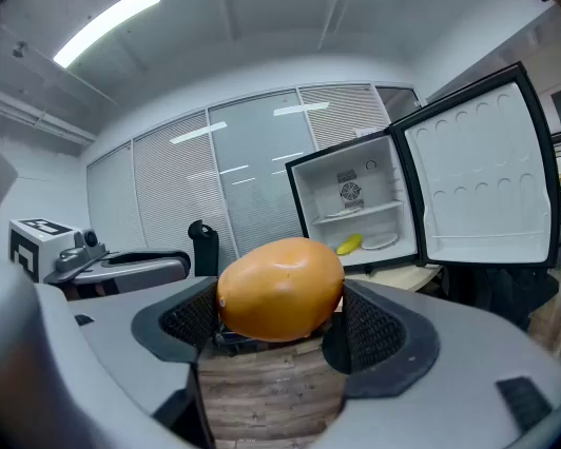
Question: What's the distance between the surface at (x=215, y=208) and the fruit located at (x=279, y=289)? In inches, please. Roughly is fine. Format: JSON
Answer: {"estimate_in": 65}

Question: Report the depth value at the fruit located at (x=279, y=289). In inches, please. Roughly is fine. Format: JSON
Answer: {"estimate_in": 3}

Question: How far off is the surface at (x=208, y=64) from whoever took this picture? In inches, please. Roughly is fine. Format: JSON
Answer: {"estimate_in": 54}

Question: closest to cam between the surface at (x=216, y=285) and the surface at (x=215, y=208)? Format: JSON
Answer: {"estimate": "surface at (x=216, y=285)"}

Question: Is the surface at (x=163, y=197) more remote from the camera than the surface at (x=419, y=153)? Format: JSON
Answer: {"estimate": true}

Question: Determine whether the surface at (x=214, y=268) is positioned farther from the camera than the surface at (x=254, y=281). Format: JSON
Answer: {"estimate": true}

